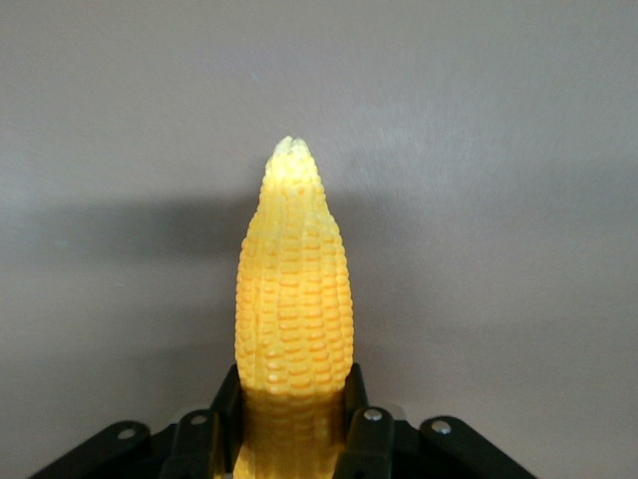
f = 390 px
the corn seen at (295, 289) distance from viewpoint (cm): 13.0
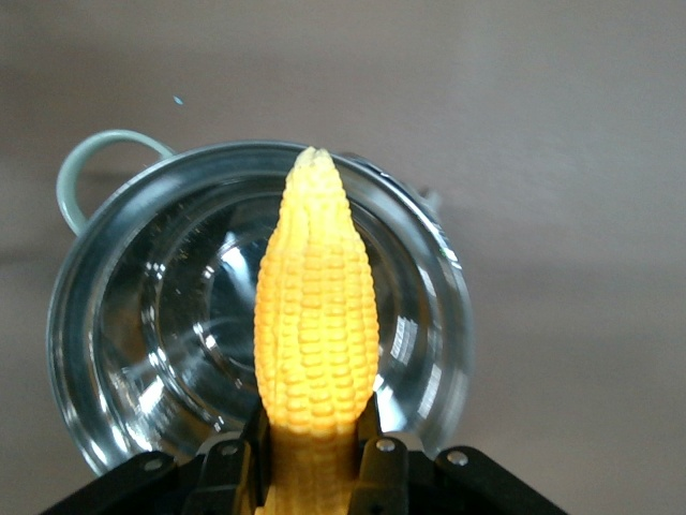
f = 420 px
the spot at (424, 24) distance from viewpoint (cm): 33.8
